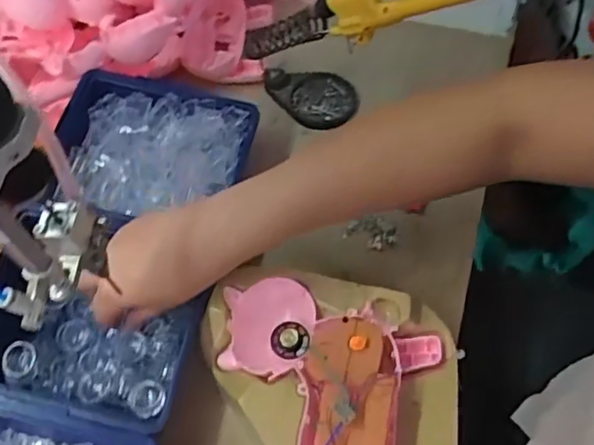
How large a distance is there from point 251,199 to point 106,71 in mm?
234

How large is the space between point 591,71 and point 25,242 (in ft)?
1.185

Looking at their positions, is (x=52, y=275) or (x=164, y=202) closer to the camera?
(x=52, y=275)

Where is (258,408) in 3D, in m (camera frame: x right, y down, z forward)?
(-0.026, 0.126, 0.412)

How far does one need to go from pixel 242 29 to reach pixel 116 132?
8.81 inches

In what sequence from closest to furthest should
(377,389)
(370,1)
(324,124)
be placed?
(377,389)
(370,1)
(324,124)

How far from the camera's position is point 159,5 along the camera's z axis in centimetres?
56.1

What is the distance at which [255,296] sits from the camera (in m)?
0.455

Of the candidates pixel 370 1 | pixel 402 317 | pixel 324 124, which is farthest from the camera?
pixel 324 124

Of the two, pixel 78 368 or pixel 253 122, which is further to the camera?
pixel 253 122

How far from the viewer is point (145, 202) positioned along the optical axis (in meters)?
0.498

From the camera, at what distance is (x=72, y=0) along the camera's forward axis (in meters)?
0.586

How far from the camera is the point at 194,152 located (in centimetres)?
51.6

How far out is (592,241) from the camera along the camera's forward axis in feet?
2.899

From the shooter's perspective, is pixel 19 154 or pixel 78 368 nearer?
pixel 19 154

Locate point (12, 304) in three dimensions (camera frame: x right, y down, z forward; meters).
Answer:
(-0.129, 0.037, 0.270)

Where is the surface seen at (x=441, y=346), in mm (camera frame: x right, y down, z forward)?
(104, 90, 445)

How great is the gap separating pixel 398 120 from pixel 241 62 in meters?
0.264

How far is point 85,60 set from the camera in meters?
0.532

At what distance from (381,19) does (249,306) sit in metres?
0.255

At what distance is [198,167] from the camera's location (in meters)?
0.507

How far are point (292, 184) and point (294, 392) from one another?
14.2cm

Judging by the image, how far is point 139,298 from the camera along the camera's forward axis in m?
0.403
